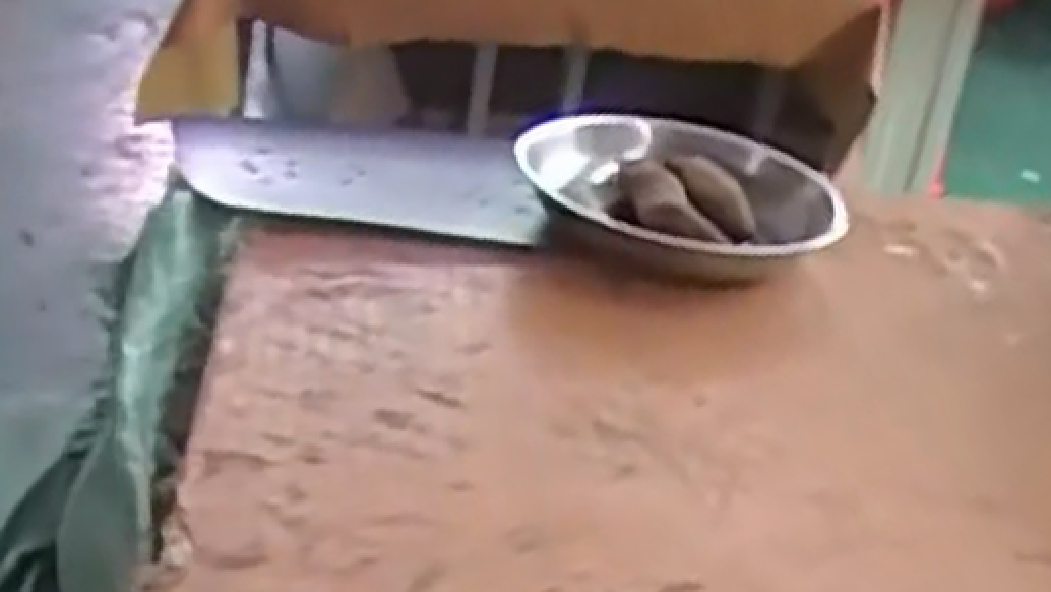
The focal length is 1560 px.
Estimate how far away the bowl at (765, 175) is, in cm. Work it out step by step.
Edges: (511, 150), (846, 235)
True size ~ 22.1 cm
Size in pixels = sqrt((846 - 511)**2 + (235 - 150)**2) = 346 px
Depth = focal length * true size / size in pixels = 1560 * 22.1 / 346 = 99.6 cm
